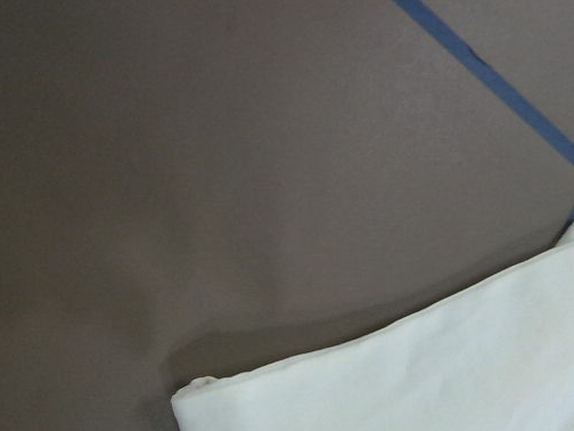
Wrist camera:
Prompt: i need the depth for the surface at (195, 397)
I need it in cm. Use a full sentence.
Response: The range from the camera to the surface at (195, 397) is 20.3 centimeters.

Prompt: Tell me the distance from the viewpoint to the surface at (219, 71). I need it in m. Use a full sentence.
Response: The z-distance from the camera to the surface at (219, 71) is 0.213 meters.

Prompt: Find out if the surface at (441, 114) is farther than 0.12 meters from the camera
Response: Yes.

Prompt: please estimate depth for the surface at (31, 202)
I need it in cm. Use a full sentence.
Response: In this image, the depth of the surface at (31, 202) is roughly 18.9 centimeters.

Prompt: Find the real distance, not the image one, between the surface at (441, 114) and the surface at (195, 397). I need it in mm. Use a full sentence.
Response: The 3D distance between the surface at (441, 114) and the surface at (195, 397) comes to 166 millimeters.

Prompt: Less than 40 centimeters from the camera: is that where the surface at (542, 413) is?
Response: Yes.

